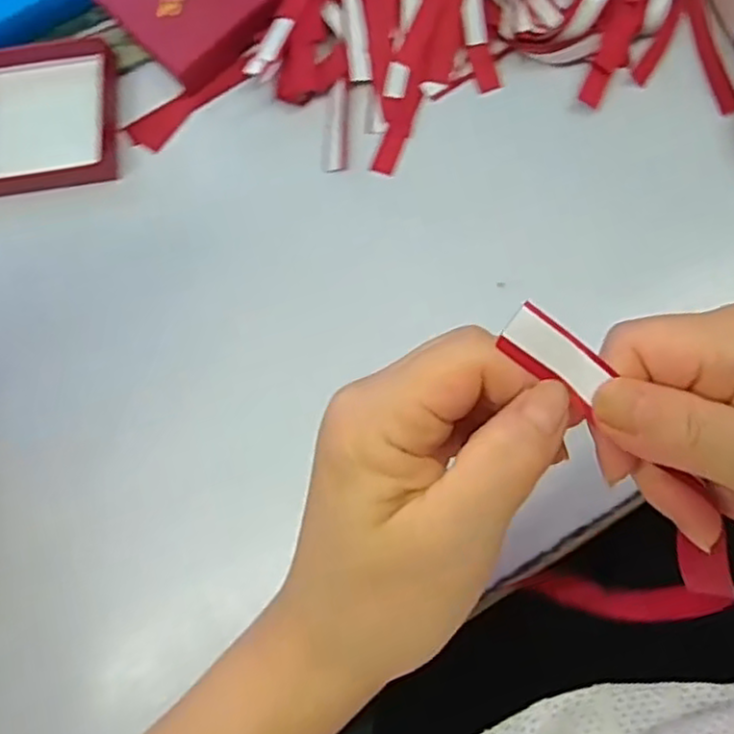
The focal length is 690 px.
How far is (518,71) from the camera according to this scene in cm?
40.6

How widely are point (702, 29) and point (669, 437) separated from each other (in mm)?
320

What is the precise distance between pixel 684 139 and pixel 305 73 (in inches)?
9.39

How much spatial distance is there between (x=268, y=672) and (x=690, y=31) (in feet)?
1.306

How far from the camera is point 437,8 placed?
413 millimetres

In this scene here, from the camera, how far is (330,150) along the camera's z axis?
0.424 metres

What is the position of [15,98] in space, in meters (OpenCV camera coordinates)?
(-0.217, -0.177, 0.471)

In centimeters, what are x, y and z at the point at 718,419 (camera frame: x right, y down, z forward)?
(9.2, 1.3, 16.9)

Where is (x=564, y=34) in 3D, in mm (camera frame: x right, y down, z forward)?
(124, -207, 391)

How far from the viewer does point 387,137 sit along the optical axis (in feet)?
1.380

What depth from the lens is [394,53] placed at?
421 mm

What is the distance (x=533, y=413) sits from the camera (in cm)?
18.1

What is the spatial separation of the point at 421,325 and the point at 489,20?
0.647 feet

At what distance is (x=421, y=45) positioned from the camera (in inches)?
16.47

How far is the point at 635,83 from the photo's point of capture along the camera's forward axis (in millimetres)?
392

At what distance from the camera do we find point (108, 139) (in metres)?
0.441
